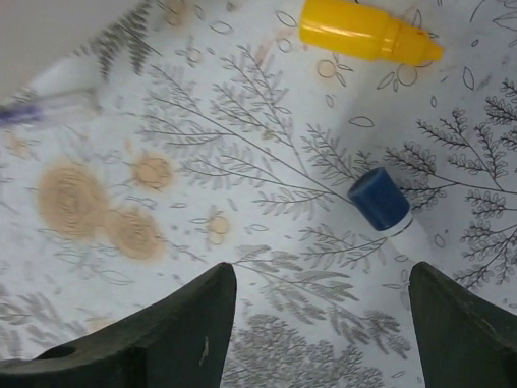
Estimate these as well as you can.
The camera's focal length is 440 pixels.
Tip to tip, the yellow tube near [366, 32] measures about six centimetres.
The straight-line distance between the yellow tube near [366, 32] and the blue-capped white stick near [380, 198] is seven centimetres.
